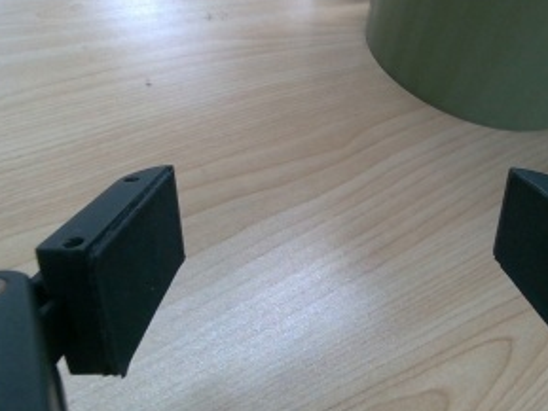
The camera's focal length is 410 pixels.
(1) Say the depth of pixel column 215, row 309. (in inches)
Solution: roughly 6.5 in
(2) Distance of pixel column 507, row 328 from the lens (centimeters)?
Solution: roughly 16.7 cm
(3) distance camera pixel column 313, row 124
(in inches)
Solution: roughly 9.1 in
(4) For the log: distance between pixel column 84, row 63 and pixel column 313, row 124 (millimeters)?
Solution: roughly 136 mm
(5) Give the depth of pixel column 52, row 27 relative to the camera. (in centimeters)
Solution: roughly 26.2 cm
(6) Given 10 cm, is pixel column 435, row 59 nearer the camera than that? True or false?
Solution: false
